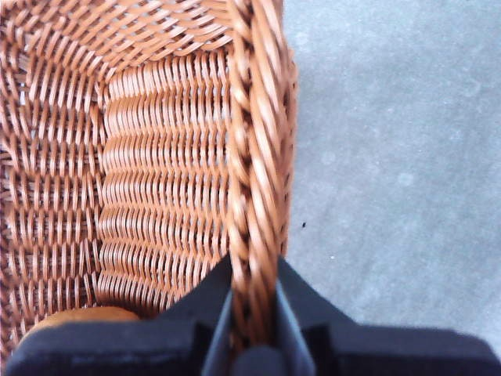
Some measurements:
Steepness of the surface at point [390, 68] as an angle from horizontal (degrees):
0 deg
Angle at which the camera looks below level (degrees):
62 deg
